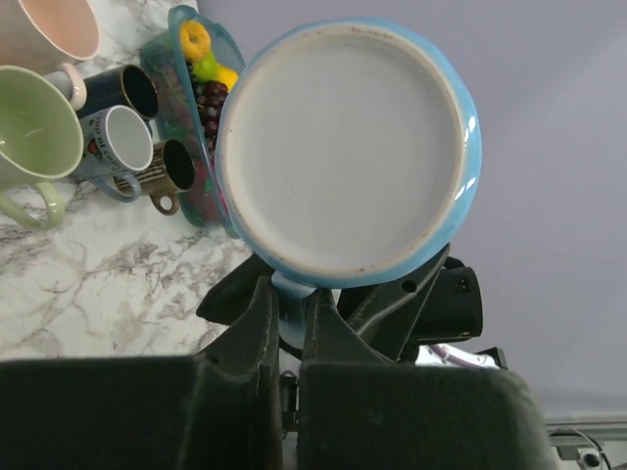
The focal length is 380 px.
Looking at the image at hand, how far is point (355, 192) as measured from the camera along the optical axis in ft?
0.370

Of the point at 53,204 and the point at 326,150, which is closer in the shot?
the point at 326,150

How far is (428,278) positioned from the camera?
207 mm

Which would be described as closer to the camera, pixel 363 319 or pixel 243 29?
pixel 363 319

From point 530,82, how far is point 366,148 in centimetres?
74.9

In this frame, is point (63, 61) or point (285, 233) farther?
point (63, 61)

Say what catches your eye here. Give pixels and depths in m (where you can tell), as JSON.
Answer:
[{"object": "peach mug", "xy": [49, 29]}, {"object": "brown mug", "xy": [171, 166]}, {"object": "navy mug", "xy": [128, 88]}, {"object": "pale handle", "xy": [292, 315], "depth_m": 0.104}, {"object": "small white-and-blue mug", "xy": [119, 142]}, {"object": "green mug", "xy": [34, 132], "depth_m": 0.344}]

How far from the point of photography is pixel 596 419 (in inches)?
30.22

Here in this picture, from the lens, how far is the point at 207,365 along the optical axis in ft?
0.133

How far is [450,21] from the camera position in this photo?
2.358 ft

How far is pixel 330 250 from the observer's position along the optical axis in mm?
115

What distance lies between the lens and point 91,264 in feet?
1.427

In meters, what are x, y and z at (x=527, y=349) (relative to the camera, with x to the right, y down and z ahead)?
(0.436, 0.225, 0.784)

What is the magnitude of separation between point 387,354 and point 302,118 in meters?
0.146

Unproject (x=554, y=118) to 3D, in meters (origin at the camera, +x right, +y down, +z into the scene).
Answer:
(0.440, -0.223, 0.699)

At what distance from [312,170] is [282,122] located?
0.017 m

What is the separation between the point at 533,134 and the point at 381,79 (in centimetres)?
73.4

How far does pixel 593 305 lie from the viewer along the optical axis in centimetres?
73.8
